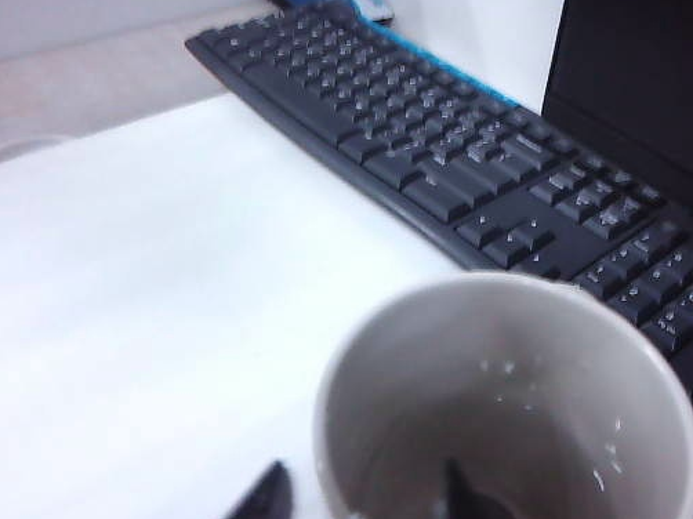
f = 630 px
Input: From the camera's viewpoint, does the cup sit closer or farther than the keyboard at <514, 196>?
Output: Closer
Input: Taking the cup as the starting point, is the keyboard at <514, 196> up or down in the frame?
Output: Up
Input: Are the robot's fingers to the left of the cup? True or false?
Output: True
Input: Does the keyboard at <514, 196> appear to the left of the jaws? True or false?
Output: False
